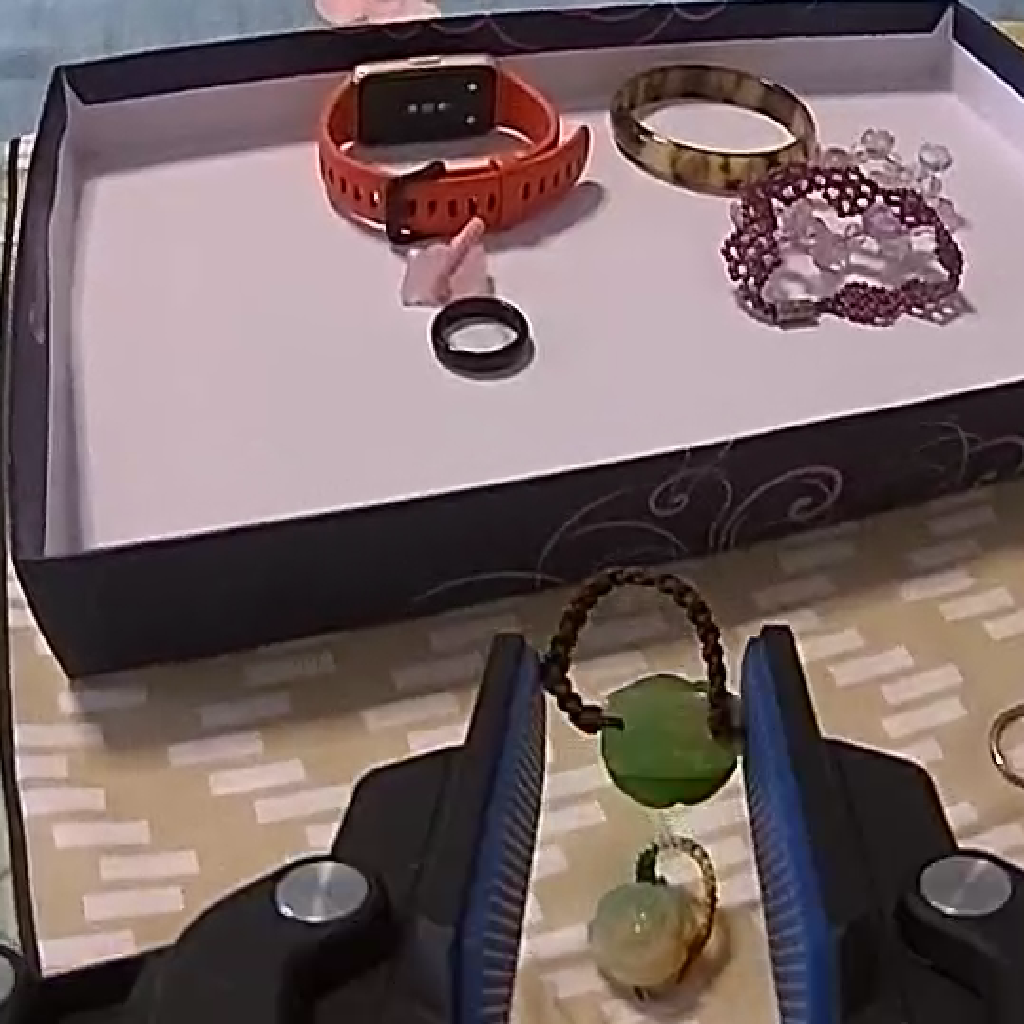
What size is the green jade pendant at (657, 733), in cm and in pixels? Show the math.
Real size: about 1.6 cm
Endpoints: (632, 682), (693, 805)
Size in the image = sqrt((693 - 632)^2 + (805 - 682)^2) = 137 px
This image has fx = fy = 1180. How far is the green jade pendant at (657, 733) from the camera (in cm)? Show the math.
Depth = focal length * real size / size in the image = 1180 * 1.6 / 137 = 13.8 cm
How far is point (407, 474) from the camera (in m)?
0.23
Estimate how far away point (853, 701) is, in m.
0.20
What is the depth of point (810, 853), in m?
0.09
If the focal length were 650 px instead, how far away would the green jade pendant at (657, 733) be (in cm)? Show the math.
Depth = focal length * real size / size in the image = 650 * 1.6 / 137 = 7.6 cm
